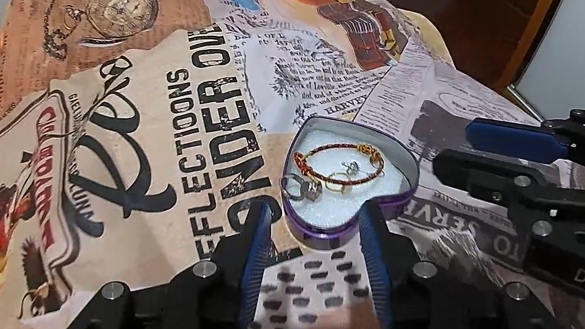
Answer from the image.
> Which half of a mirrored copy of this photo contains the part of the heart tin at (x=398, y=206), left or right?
Left.
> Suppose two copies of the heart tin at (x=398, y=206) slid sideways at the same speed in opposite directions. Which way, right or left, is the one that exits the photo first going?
Right.
